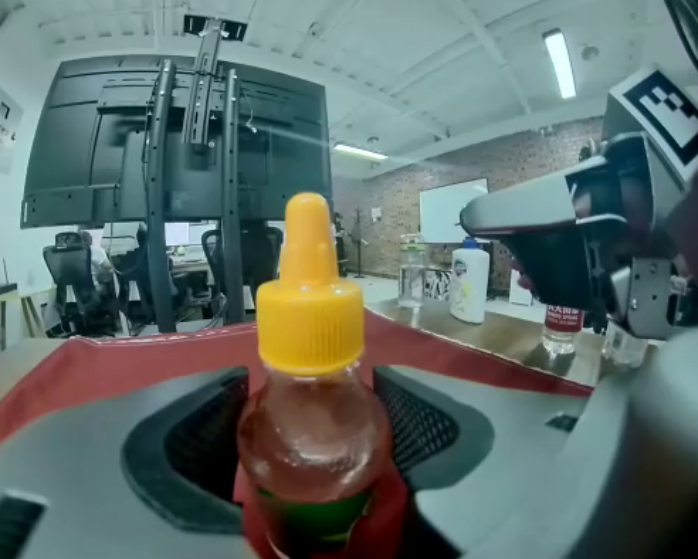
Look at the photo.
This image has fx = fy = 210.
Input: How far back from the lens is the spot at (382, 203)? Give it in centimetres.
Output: 529.2 centimetres
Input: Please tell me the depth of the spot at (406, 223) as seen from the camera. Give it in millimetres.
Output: 4849 millimetres
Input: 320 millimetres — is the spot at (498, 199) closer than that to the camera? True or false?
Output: True
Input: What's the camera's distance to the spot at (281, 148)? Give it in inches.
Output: 29.7 inches
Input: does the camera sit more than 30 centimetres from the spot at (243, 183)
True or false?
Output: True
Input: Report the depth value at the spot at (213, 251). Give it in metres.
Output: 1.258 metres
